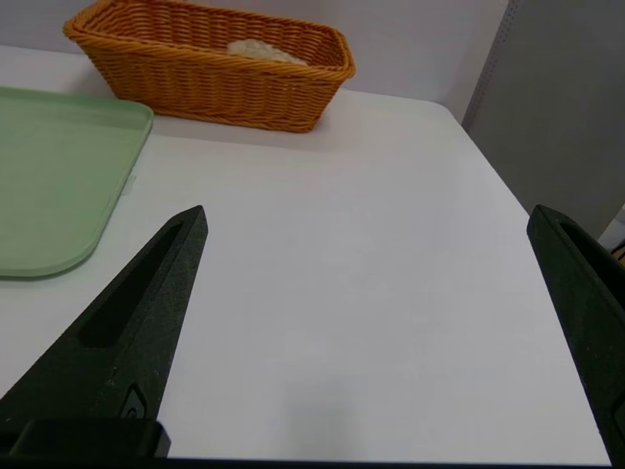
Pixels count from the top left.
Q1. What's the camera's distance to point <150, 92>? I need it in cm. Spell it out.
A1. Forty-six centimetres

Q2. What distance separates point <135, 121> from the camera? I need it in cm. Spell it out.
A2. Forty-six centimetres

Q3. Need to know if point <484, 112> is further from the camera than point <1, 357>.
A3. Yes

